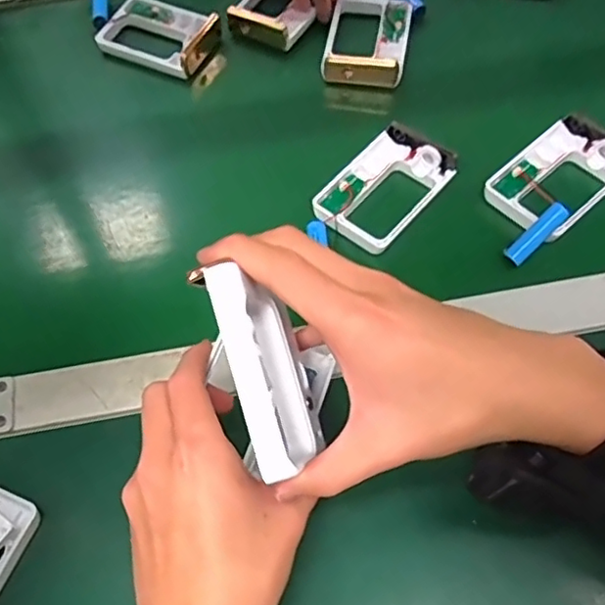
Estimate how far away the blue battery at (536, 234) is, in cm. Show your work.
Endpoints: (564, 206), (510, 261)
Real span ≈ 5.4 cm
Span in the image = √((564 − 510)² + (261 − 206)²) = 77 px
Focal length ≈ 620 px
Distance = focal length × real span / span in the image = 620 × 5.4 / 77 = 43.5 cm
